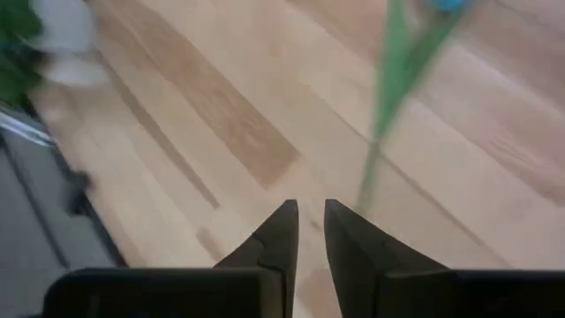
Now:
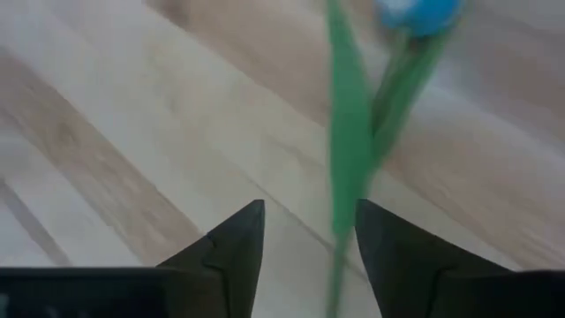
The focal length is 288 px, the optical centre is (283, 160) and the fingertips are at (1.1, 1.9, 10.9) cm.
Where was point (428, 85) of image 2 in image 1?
[452, 43]
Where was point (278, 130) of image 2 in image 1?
[348, 72]
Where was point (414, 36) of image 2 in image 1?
[440, 9]
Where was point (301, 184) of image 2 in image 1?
[358, 105]
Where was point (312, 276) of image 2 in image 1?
[355, 163]
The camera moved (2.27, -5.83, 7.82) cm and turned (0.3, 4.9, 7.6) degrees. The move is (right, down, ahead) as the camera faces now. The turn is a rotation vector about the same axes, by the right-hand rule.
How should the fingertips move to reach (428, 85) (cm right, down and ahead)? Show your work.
In image 1: (452, 43)
Lens distortion: small
With the camera's turn undone = (452, 43) rotated by (-0.3, -4.9, -7.6) degrees = (404, 31)
Shift in y = 31 - 85 = -54 px
Pixels from centre = 31 - 160 = -129 px
Depth = (focal length * move down - pixels from centre * move ahead) / shift = (288 * (-5.83) - (-129) * 7.82) / (-54) = (-1679.04 - (-1008.78)) / (-54) = -670.26 / (-54) = 12.4 cm
Right of the camera = (x - centre x) * depth / focal length = (428 - 283) * 12.4 / 288 = 6.2 cm
Down from the camera = (y - centre y) * depth / focal length = (85 - 160) * 12.4 / 288 = -3.2 cm
Offset = (right, down, depth) - fingertips = (6.2, -3.2, 12.4) - (1.1, 1.9, 10.9) = (5.1, -5.1, 1.5) cm
Between the fingers? no
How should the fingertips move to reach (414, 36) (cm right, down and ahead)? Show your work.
In image 1: (440, 9)
Lens distortion: small
With the camera's turn undone = (440, 9) rotated by (-0.3, -4.9, -7.6) degrees = (389, 0)
Shift in y = 0 - 36 = -36 px
Pixels from centre = 0 - 160 = -160 px
Depth = (focal length * move down - pixels from centre * move ahead) / shift = (288 * (-5.83) - (-160) * 7.82) / (-36) = (-1679.04 - (-1251.2)) / (-36) = -427.84 / (-36) = 11.9 cm
Right of the camera = (x - centre x) * depth / focal length = (414 - 283) * 11.9 / 288 = 5.4 cm
Down from the camera = (y - centre y) * depth / focal length = (36 - 160) * 11.9 / 288 = -5.1 cm
Offset = (right, down, depth) - fingertips = (5.4, -5.1, 11.9) - (1.1, 1.9, 10.9) = (4.3, -7.0, 1.0) cm
Between the fingers? no
